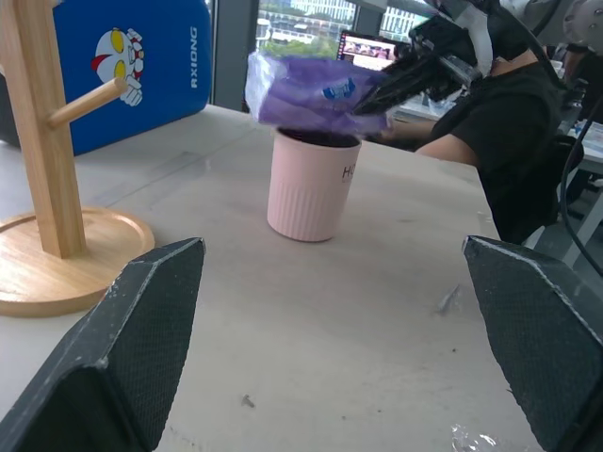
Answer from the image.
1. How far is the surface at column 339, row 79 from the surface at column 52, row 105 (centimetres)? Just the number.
19.8
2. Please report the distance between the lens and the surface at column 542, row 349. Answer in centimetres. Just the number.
7.0
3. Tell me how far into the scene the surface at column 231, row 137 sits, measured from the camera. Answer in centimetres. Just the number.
58.3
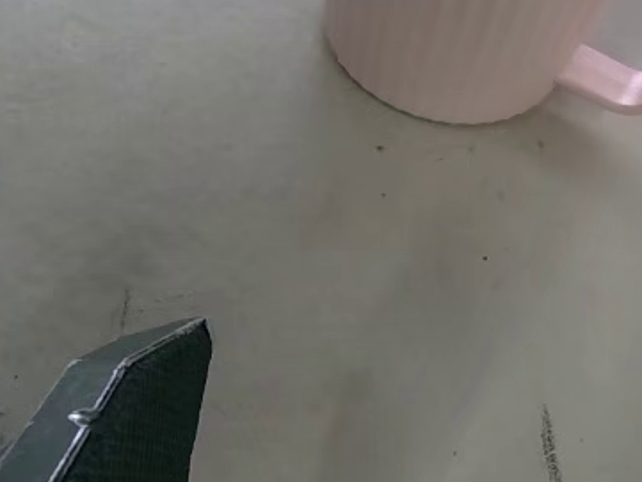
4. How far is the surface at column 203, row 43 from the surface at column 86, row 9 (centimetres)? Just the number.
3.3
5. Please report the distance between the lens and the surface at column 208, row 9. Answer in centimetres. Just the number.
19.8
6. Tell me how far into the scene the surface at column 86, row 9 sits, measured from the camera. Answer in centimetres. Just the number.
19.5
